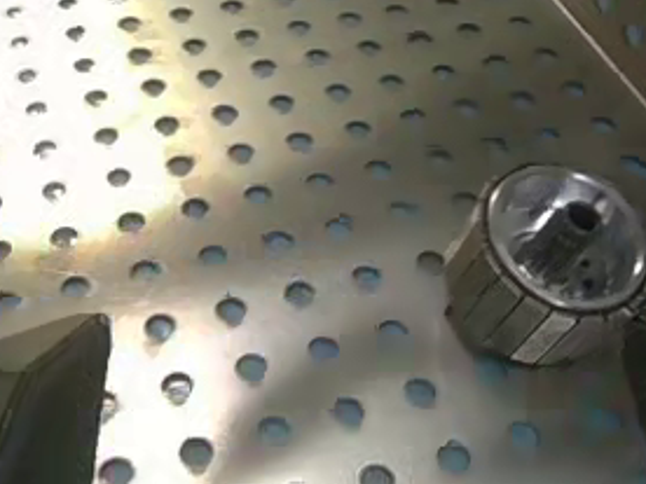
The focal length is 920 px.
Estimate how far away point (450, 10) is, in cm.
25.7
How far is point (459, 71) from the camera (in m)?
0.24
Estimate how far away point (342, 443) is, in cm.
17.1
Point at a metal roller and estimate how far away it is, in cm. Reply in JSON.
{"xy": [548, 270], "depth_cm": 17.0}
